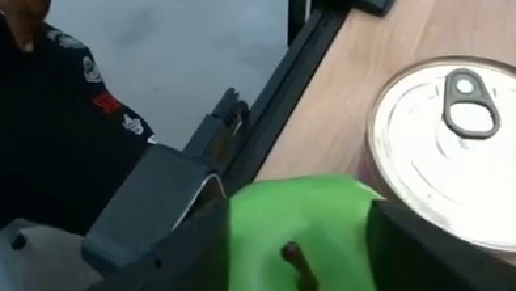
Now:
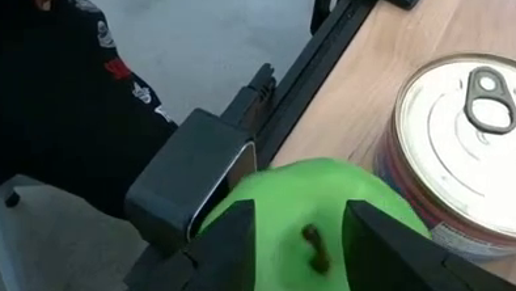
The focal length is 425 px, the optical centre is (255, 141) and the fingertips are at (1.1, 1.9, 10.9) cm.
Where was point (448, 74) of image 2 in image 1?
[423, 80]
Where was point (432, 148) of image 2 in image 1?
[410, 160]
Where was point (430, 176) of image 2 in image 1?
[408, 190]
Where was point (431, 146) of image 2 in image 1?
[409, 158]
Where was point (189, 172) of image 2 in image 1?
[147, 213]
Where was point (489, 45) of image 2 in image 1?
[469, 44]
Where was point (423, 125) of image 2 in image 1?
[400, 136]
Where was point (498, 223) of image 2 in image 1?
[485, 237]
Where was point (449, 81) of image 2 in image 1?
[425, 88]
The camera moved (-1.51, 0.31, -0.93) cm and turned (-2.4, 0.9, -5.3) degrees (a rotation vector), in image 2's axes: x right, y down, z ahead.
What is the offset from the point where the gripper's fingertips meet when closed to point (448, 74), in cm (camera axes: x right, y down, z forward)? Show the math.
In image 1: (423, 80)
Lens distortion: small
With the camera's turn undone = (423, 80) rotated by (2.4, -0.9, 5.3) degrees = (422, 78)
Disparity in x = 422 - 448 = -26 px
Pixels from centre = 422 - 255 = 167 px
Depth = (focal length × move right - pixels from centre × move ahead) / disparity = (425 × (-1.51) - 167 × (-0.93)) / (-26) = (-641.75 - (-155.31)) / (-26) = -486.44 / (-26) = 18.7 cm
Right of the camera = (x - centre x) × depth / focal length = (448 - 255) × 18.7 / 425 = 8.5 cm
Down from the camera = (y - centre y) × depth / focal length = (74 - 141) × 18.7 / 425 = -2.9 cm
From the fingertips = (right, down, depth) - fingertips = (8.5, -2.9, 18.7) - (1.1, 1.9, 10.9) = (7.4, -4.8, 7.8) cm
Between the fingers? no
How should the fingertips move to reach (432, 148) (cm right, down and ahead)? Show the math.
In image 1: (410, 160)
Lens distortion: small
With the camera's turn undone = (410, 160) rotated by (2.4, -0.9, 5.3) degrees = (401, 156)
Disparity in x = 401 - 432 = -31 px
Pixels from centre = 401 - 255 = 146 px
Depth = (focal length × move right - pixels from centre × move ahead) / disparity = (425 × (-1.51) - 146 × (-0.93)) / (-31) = (-641.75 - (-135.78)) / (-31) = -505.97 / (-31) = 16.3 cm
Right of the camera = (x - centre x) × depth / focal length = (432 - 255) × 16.3 / 425 = 6.8 cm
Down from the camera = (y - centre y) × depth / focal length = (148 - 141) × 16.3 / 425 = 0.3 cm
From the fingertips = (right, down, depth) - fingertips = (6.8, 0.3, 16.3) - (1.1, 1.9, 10.9) = (5.7, -1.6, 5.4) cm
Between the fingers? no
